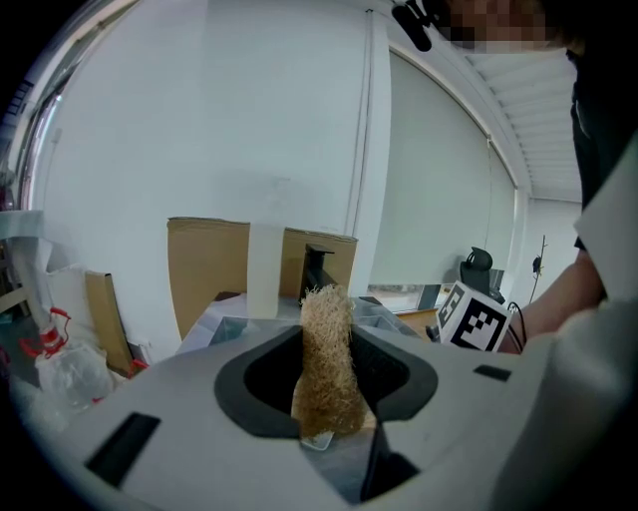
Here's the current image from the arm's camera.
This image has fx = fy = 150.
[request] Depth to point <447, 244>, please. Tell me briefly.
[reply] 37.8 in or so.
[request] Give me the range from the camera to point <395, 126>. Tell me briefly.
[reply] About 26.5 in from the camera.
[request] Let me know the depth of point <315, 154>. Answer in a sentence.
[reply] It's about 17.5 in away.
